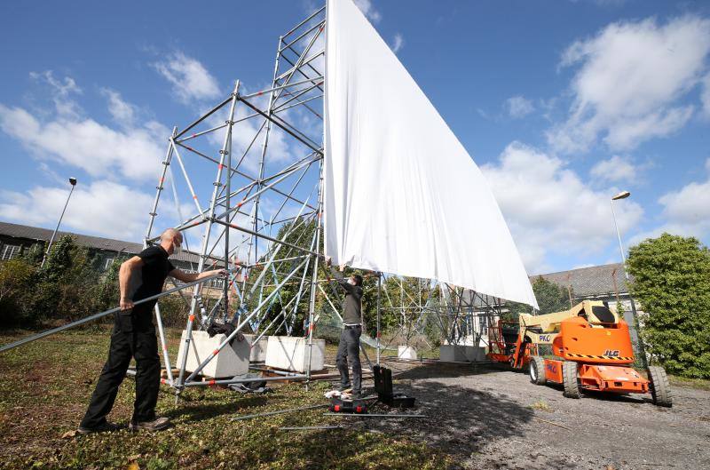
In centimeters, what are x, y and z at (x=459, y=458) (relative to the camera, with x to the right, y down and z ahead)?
(98, 208, 316)

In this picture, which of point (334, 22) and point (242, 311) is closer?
point (334, 22)

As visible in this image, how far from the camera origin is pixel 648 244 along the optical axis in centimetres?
1247

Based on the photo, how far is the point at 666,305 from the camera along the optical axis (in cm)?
1152

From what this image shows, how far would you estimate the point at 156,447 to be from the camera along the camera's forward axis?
2.98 metres

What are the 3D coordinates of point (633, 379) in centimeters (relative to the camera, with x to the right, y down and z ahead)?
(530, 276, 645)

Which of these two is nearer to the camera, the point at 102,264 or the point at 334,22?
the point at 334,22

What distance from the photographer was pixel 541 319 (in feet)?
32.1

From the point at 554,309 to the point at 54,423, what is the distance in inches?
1054

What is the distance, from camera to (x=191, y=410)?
414 cm

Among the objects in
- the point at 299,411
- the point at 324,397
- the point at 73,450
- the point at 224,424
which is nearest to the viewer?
the point at 73,450

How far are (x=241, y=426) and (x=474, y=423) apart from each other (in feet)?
9.67

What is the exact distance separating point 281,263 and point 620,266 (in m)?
37.4

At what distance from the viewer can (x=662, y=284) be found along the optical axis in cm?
1178

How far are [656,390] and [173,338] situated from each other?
1537cm

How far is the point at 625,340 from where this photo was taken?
687 cm

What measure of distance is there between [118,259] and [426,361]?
22.1 m

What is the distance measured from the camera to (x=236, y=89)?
5.68 meters

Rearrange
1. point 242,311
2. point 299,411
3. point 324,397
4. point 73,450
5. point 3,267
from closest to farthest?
point 73,450 < point 299,411 < point 324,397 < point 242,311 < point 3,267

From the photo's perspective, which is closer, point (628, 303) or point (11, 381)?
point (11, 381)

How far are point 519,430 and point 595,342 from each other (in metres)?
3.91

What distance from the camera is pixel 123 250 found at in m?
40.6

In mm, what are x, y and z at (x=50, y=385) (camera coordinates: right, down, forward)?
(-4468, 2198, 4957)
